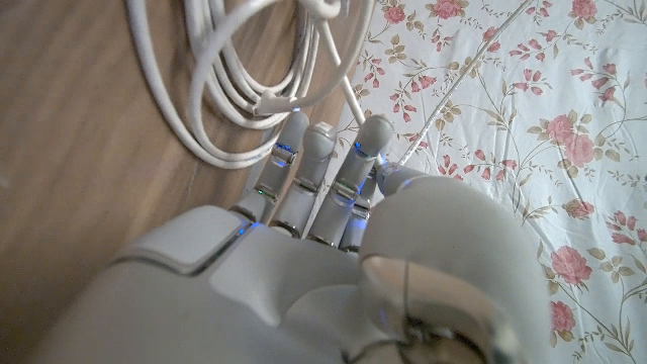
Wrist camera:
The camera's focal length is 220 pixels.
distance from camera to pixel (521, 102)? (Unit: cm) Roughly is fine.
47cm

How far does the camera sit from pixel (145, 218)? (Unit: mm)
111mm

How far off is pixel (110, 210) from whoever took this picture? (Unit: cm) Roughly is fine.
10cm

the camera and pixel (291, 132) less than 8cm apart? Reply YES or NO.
NO

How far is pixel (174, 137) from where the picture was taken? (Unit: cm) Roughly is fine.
11cm

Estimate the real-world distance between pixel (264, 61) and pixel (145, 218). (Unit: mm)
127mm

